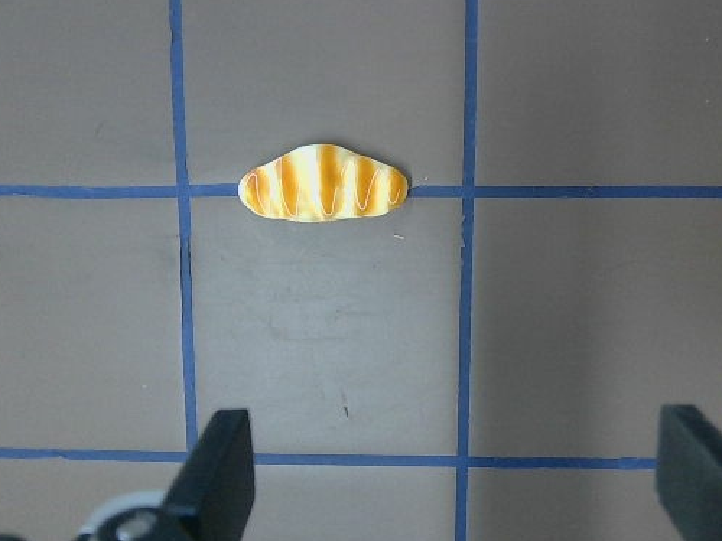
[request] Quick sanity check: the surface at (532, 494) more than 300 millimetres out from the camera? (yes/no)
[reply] Yes.
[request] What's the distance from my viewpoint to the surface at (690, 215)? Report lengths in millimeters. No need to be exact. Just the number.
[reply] 543
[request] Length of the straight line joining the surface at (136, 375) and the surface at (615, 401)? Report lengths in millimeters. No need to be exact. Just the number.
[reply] 419
